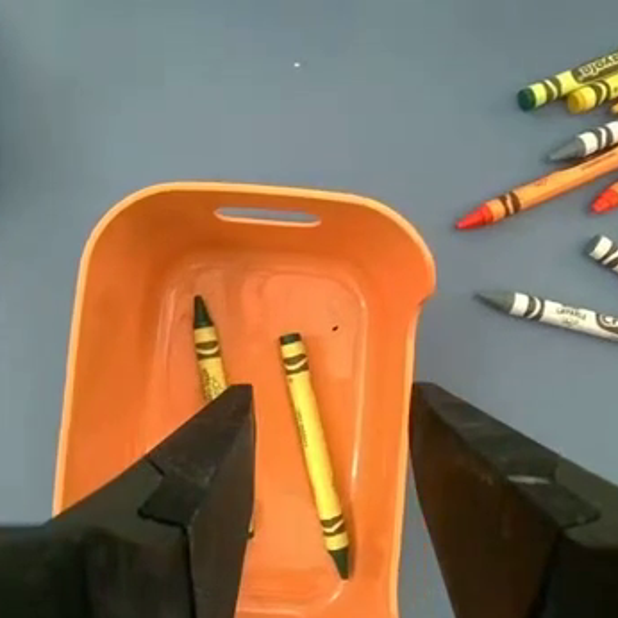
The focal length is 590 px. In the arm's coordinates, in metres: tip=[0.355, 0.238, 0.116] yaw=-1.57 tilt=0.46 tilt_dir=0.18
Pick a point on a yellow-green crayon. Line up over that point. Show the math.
Yellow-green crayon: at (293, 356)
Spot straight below the gripper: (336, 396)
Gap right in the picture ≈ -0.016 m
Gap up in the picture ≈ 0.015 m
Picture right, in the arm's axes = (cos(yaw), sin(yaw)) = (cos(-1.57), sin(-1.57)) = (0.001, -1.000)
Picture up, in the arm's axes = (-sin(yaw), cos(yaw)) = (1.000, 0.001)
Move = gap right × picture right + gap up × picture up = -0.016 × (0.001, -1.000) + 0.015 × (1.000, 0.001) = (0.015, 0.016) m
Goal = tip + move = (0.355, 0.238) + (0.015, 0.016) = (0.370, 0.254) m
Length of the move = √(0.015² + 0.016²) = 0.022 m
Lined up already (within 0.02 m)? 0.022 ≥ 0.02, so no
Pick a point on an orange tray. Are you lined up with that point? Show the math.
Orange tray: at (325, 277)
Spot straight below the gripper: (336, 396)
Gap right in the picture ≈ -0.004 m
Gap up in the picture ≈ 0.045 m
Picture right, in the arm's axes = (cos(yaw), sin(yaw)) = (cos(-1.57), sin(-1.57)) = (0.001, -1.000)
Picture up, in the arm's axes = (-sin(yaw), cos(yaw)) = (1.000, 0.001)
Move = gap right × picture right + gap up × picture up = -0.004 × (0.001, -1.000) + 0.045 × (1.000, 0.001) = (0.045, 0.004) m
Goal = tip + move = (0.355, 0.238) + (0.045, 0.004) = (0.400, 0.242) m
Length of the move = √(0.045² + 0.004²) = 0.045 m
Lined up (within 0.02 m)? 0.045 ≥ 0.02, so no
